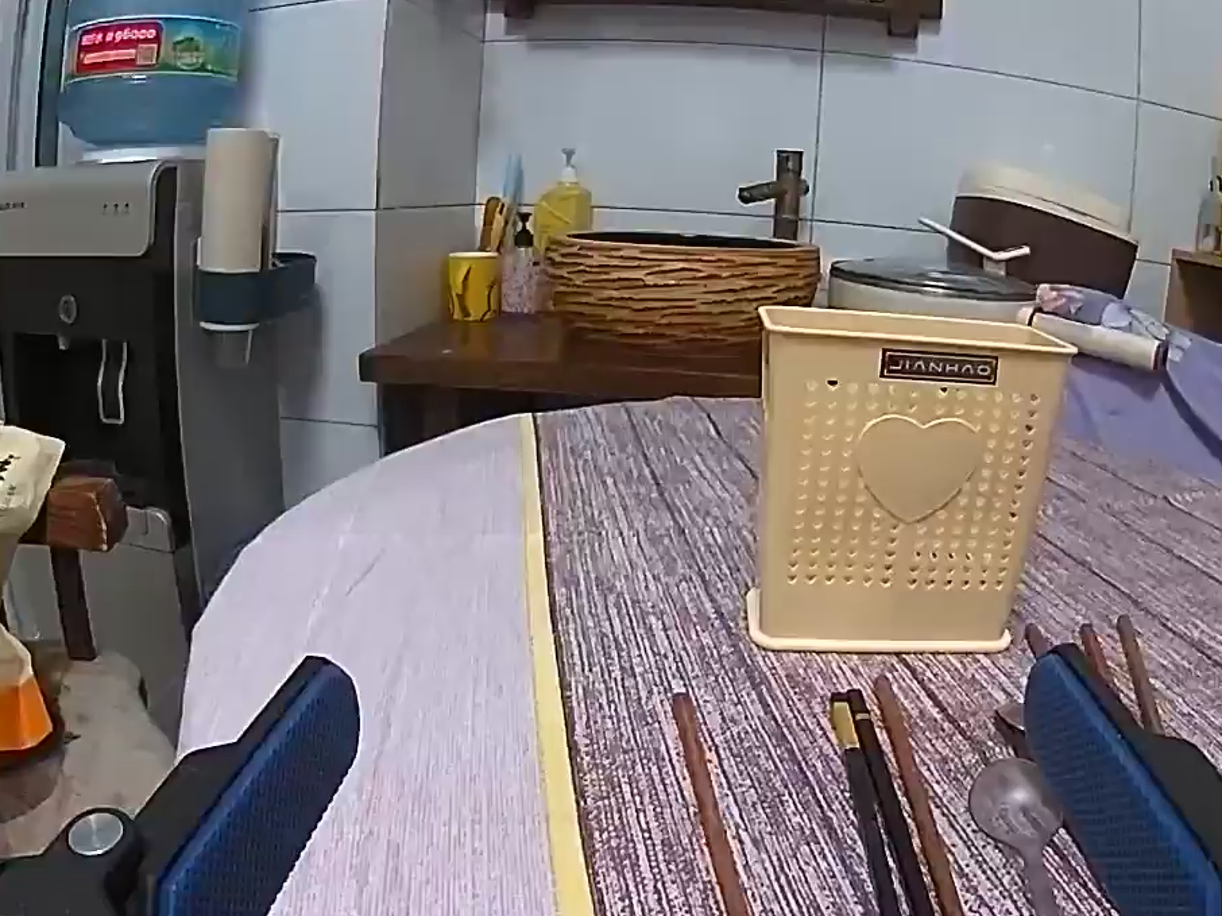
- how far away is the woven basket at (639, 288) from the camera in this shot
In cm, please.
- 101 cm
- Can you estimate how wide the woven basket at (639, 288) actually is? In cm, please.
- 13 cm
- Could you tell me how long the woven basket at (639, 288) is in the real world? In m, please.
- 0.34 m
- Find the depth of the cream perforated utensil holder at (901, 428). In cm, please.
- 35 cm
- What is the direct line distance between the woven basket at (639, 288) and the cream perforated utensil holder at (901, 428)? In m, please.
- 0.69 m
